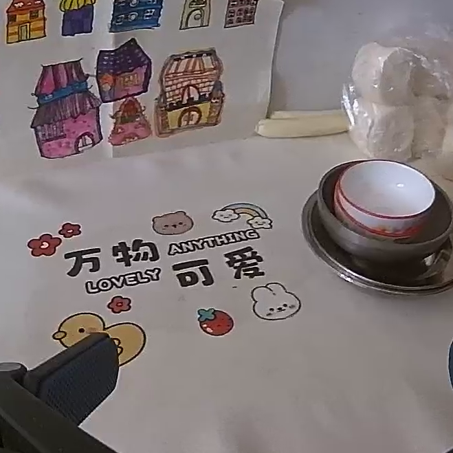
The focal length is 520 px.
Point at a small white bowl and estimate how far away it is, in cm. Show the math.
Location: (386, 197)
Edge pixels: (340, 176), (426, 217)
Span in the image = sqrt((426 - 340)^2 + (217 - 176)^2) = 95 px
Real span: about 8.7 cm
Depth = focal length * real span / span in the image = 520 * 8.7 / 95 = 47.6 cm
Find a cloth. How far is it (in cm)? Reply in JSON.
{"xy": [337, 387], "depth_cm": 36.6}
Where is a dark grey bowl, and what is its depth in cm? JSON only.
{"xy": [367, 247], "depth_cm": 42.0}
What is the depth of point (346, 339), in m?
0.402
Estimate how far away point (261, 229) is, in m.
0.500
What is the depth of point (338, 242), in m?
0.438
